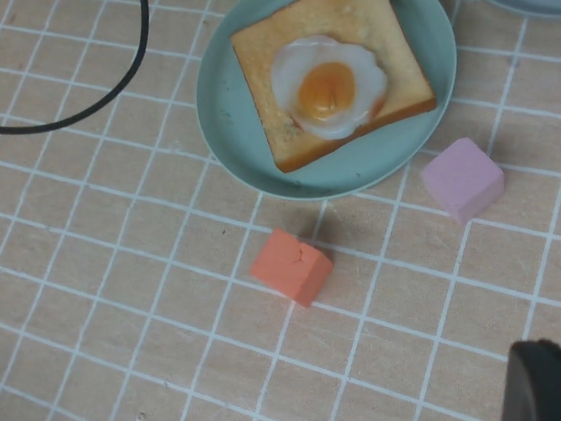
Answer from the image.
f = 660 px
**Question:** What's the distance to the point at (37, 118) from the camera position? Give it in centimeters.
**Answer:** 57.0

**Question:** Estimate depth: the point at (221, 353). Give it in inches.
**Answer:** 17.6

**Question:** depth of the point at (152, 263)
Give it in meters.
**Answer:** 0.487

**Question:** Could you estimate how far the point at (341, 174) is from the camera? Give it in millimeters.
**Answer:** 457

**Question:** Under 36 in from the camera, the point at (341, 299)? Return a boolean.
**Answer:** true

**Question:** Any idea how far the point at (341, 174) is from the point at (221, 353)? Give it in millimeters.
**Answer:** 148

